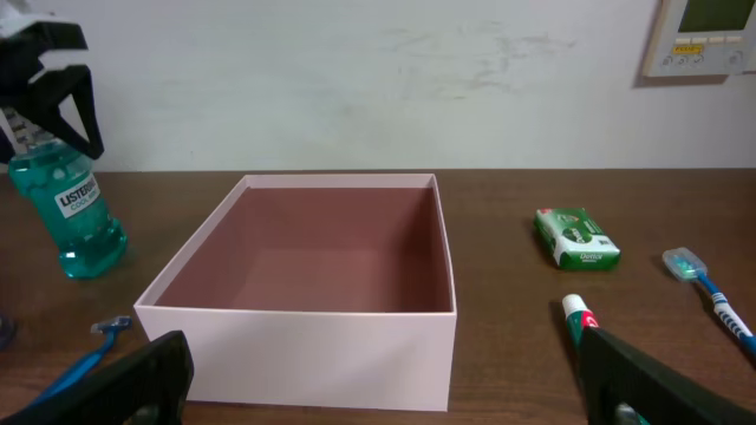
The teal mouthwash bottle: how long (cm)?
My estimate is 14.3 cm.
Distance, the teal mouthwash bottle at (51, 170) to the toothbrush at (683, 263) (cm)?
~61.1 cm
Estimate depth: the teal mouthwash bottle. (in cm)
Approximately 35.6 cm.
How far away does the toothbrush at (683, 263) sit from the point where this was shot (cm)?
The camera is 37.0 cm from the toothbrush at (683, 263).
